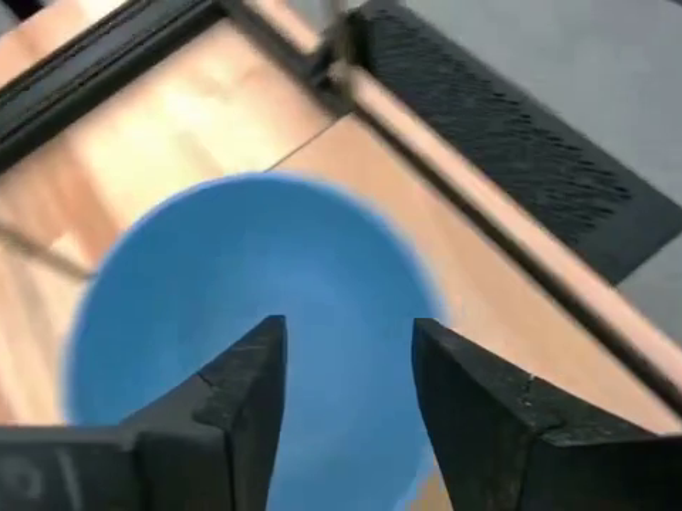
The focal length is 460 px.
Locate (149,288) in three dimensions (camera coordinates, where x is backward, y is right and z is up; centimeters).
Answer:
(-21.1, -9.1, -1.6)

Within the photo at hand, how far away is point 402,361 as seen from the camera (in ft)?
0.738

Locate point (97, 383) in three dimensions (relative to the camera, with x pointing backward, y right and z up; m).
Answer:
(-0.185, -0.103, -0.054)

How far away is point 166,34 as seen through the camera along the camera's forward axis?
43.0 centimetres

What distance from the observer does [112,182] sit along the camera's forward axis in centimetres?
38.5

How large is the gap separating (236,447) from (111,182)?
38.5cm

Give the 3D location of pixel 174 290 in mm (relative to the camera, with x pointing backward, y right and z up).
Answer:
(-222, -83, -17)

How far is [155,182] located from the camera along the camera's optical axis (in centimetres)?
37.8

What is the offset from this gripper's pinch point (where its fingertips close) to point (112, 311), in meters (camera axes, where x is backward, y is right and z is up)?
(-0.086, -0.103, -0.006)

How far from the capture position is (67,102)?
0.409m

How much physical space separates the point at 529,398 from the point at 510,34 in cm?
157.0

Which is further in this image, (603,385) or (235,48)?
(235,48)

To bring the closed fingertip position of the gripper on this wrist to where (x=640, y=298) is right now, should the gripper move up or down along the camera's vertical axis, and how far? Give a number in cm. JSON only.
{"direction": "down", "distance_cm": 7.5}

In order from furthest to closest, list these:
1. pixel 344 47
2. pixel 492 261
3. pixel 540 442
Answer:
pixel 344 47, pixel 492 261, pixel 540 442

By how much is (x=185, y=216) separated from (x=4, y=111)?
0.341 m

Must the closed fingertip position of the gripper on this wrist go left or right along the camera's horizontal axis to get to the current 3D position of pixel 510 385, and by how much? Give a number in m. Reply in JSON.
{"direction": "right", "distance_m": 0.024}

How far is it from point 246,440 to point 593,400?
0.720 feet

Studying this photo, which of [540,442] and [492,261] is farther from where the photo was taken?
[492,261]

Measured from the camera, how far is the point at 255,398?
70 mm

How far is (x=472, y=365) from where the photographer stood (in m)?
0.079

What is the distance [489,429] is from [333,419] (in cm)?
17.6

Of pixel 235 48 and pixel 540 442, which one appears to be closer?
pixel 540 442

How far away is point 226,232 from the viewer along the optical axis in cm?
22.5

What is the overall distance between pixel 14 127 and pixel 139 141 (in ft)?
0.399

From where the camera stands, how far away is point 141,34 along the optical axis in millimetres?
431

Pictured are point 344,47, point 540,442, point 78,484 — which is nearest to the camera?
point 78,484

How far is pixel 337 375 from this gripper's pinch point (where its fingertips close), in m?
0.139
